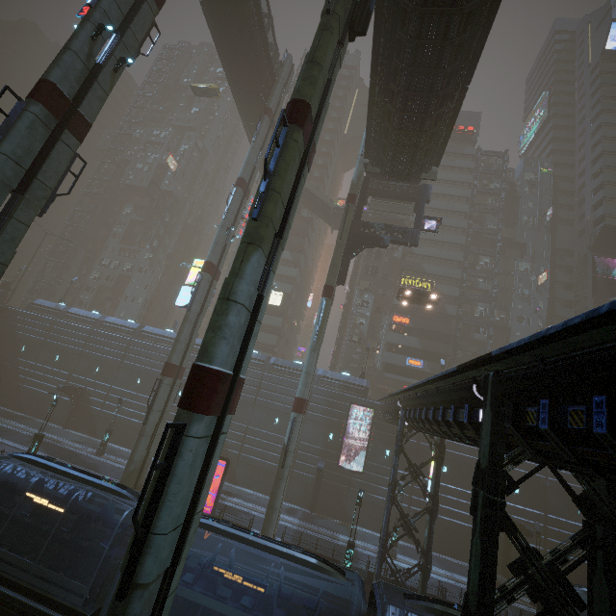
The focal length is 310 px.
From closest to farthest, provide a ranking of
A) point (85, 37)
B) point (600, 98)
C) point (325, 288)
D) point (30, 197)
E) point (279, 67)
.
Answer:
1. point (30, 197)
2. point (85, 37)
3. point (325, 288)
4. point (279, 67)
5. point (600, 98)

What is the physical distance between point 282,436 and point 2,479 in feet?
76.4

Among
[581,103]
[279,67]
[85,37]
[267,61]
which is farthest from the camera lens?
[581,103]

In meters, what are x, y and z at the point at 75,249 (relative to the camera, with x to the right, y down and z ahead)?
(-45.52, -11.40, 60.31)

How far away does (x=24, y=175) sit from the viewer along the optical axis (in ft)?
39.1

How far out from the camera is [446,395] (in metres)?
11.4

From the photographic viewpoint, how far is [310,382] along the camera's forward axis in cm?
2305

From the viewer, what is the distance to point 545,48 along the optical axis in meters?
70.2

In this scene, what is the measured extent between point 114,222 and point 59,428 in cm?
4388

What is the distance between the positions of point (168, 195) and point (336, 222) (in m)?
35.4

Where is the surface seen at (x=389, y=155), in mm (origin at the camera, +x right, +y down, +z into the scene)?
(5896, -11059, 22328)

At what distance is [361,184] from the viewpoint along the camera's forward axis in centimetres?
2995

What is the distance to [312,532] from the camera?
25.8 meters

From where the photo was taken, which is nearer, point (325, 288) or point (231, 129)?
point (325, 288)

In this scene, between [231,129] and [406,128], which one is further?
[231,129]

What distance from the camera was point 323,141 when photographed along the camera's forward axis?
61.6 m

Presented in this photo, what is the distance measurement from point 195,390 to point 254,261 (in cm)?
370

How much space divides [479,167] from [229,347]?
6168cm

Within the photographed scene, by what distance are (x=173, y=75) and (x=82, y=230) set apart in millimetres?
45145

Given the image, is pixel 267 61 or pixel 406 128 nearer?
pixel 406 128

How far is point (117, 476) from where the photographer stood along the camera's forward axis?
26.5 meters

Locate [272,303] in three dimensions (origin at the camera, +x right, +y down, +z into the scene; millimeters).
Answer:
(-5810, -716, 50938)

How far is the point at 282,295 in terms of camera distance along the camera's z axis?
5066cm
